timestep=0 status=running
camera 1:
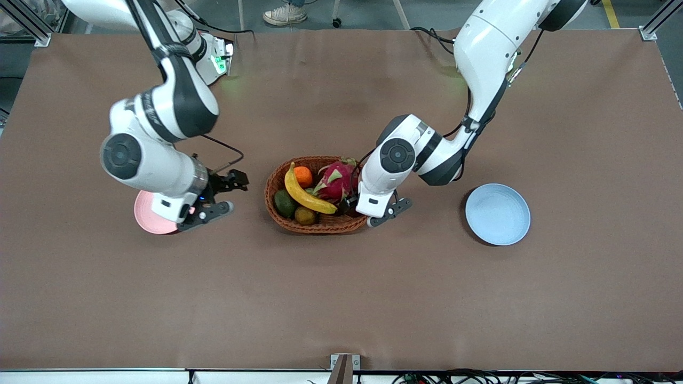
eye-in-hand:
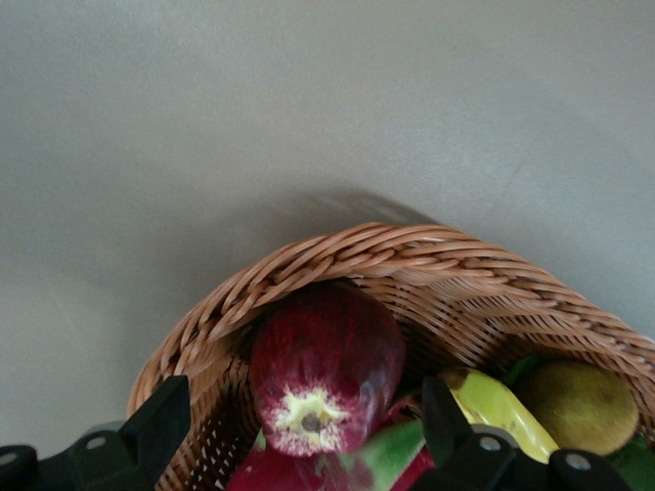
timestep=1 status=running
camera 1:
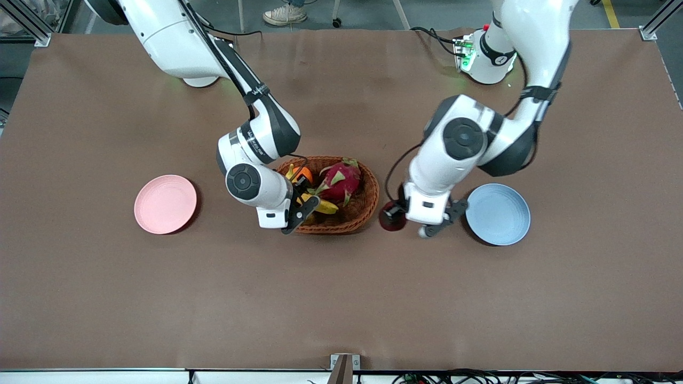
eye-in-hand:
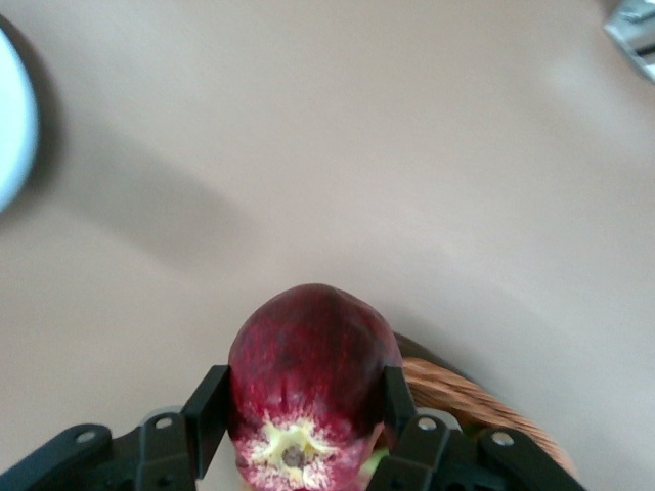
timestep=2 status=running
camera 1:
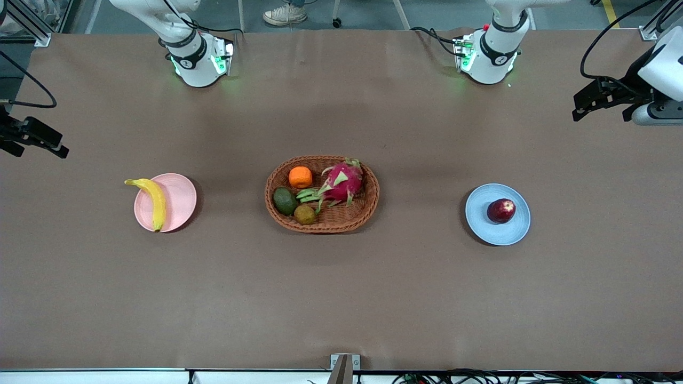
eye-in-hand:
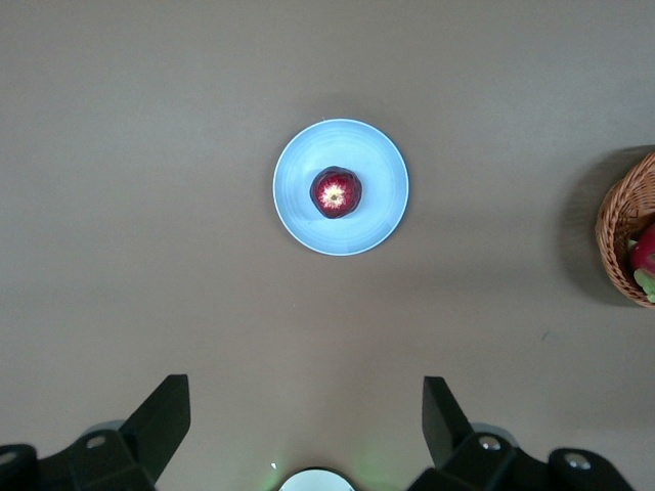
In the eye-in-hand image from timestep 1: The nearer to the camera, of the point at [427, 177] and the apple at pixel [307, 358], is the apple at pixel [307, 358].
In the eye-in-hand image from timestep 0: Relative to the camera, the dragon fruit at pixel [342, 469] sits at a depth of 17.0 cm.
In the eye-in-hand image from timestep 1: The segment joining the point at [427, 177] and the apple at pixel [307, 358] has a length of 27.6 cm.
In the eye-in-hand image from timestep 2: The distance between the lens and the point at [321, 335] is 65.5 cm.
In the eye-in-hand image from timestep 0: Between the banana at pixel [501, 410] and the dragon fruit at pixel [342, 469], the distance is 8.1 cm.
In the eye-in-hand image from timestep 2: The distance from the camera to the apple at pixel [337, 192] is 52.3 cm.
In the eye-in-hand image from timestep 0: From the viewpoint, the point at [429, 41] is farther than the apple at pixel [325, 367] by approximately 5.0 cm.
